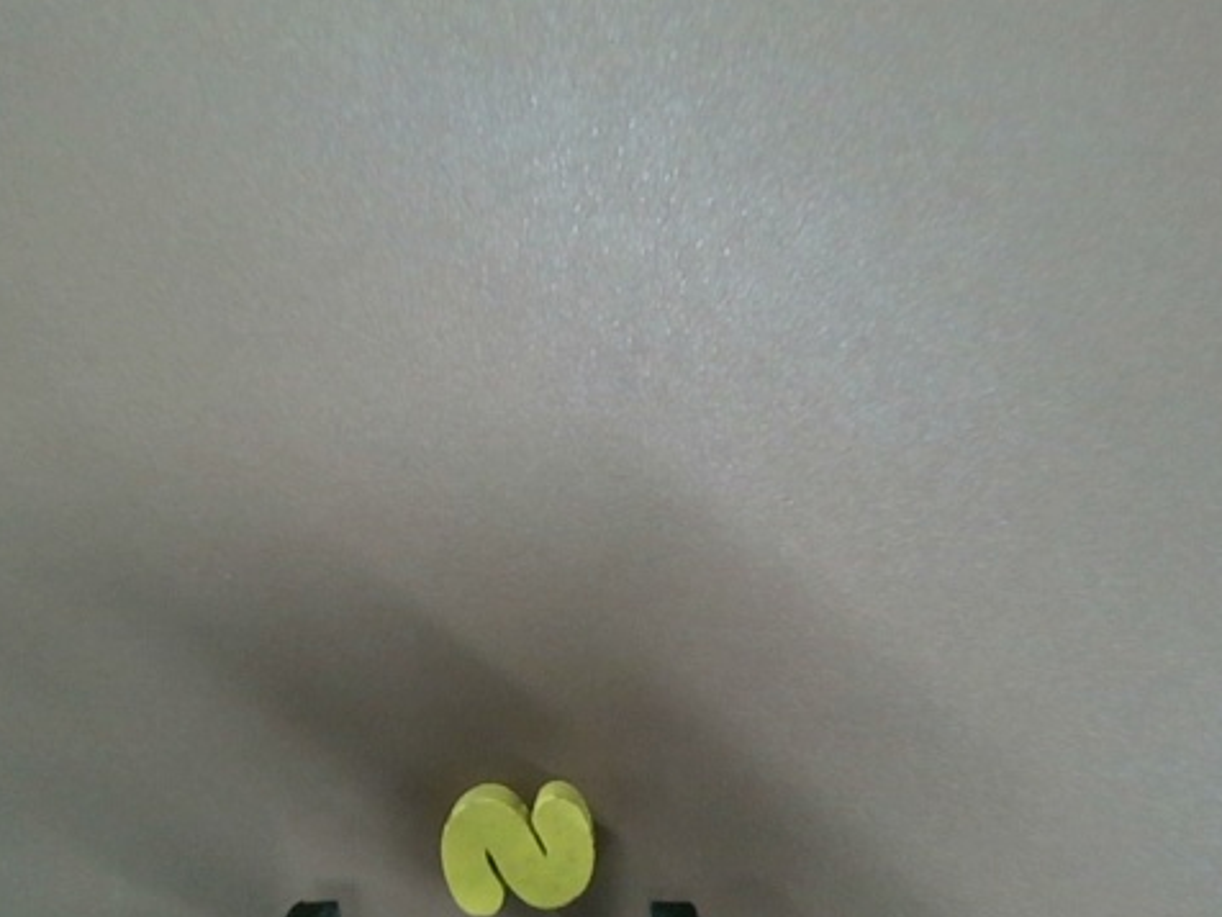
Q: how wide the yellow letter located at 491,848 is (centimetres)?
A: ~1.6 centimetres
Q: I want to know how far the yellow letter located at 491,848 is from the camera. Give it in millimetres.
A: ~160 millimetres
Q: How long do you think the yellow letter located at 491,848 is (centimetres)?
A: ~2.4 centimetres
